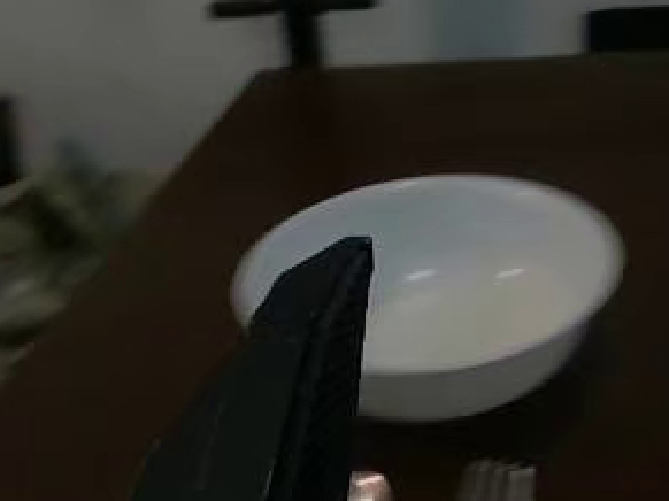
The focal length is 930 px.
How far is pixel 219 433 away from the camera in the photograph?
0.260 ft

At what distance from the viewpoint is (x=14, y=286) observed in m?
1.15

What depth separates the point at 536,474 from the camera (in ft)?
1.15

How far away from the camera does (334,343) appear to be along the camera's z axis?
0.09 meters

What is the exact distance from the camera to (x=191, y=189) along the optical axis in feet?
2.07

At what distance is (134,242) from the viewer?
1.868 ft

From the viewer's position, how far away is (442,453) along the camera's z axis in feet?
1.21

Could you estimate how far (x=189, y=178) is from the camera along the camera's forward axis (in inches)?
25.58

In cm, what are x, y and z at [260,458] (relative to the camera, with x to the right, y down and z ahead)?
(-0.5, 1.6, 7.6)

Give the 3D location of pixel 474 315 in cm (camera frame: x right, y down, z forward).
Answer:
(6.5, 3.0, 43.2)

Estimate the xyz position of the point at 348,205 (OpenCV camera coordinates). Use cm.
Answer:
(0.8, -2.2, 45.9)

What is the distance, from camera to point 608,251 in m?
0.39
